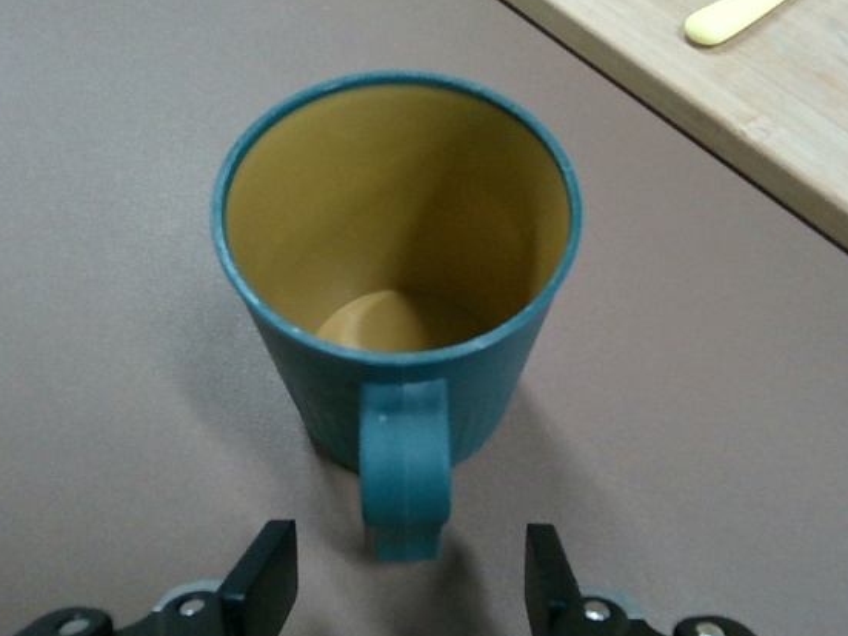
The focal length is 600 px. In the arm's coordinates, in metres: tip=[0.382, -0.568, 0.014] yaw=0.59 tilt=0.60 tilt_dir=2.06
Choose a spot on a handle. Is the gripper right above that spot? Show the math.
Handle: at (403, 465)
Spot straight below the gripper: (410, 571)
Offset right in the picture ≈ -0.002 m
Offset up in the picture ≈ 0.010 m
Picture right, in the arm's axes = (cos(yaw), sin(yaw)) = (cos(0.59), sin(0.59)) = (0.831, 0.556)
Picture up, in the arm's axes = (-sin(yaw), cos(yaw)) = (-0.556, 0.831)
Move = offset right × picture right + offset up × picture up = -0.002 × (0.831, 0.556) + 0.010 × (-0.556, 0.831) = (-0.007, 0.007) m
New position = tip + move = (0.382, -0.568) + (-0.007, 0.007) = (0.375, -0.561) m
Length of the move = √((-0.007)² + 0.007²) = 0.010 m
Lined up (within 0.02 m)? 0.010 < 0.02, so yes
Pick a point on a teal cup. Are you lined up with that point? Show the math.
Teal cup: at (397, 208)
Spot straight below the gripper: (410, 571)
Offset right in the picture ≈ -0.006 m
Offset up in the picture ≈ 0.104 m
Picture right, in the arm's axes = (cos(yaw), sin(yaw)) = (cos(0.59), sin(0.59)) = (0.831, 0.556)
Picture up, in the arm's axes = (-sin(yaw), cos(yaw)) = (-0.556, 0.831)
Move = offset right × picture right + offset up × picture up = -0.006 × (0.831, 0.556) + 0.104 × (-0.556, 0.831) = (-0.063, 0.083) m
New position = tip + move = (0.382, -0.568) + (-0.063, 0.083) = (0.319, -0.485) m
Length of the move = √((-0.063)² + 0.083²) = 0.104 m
Lined up (within 0.02 m)? 0.104 ≥ 0.02, so no
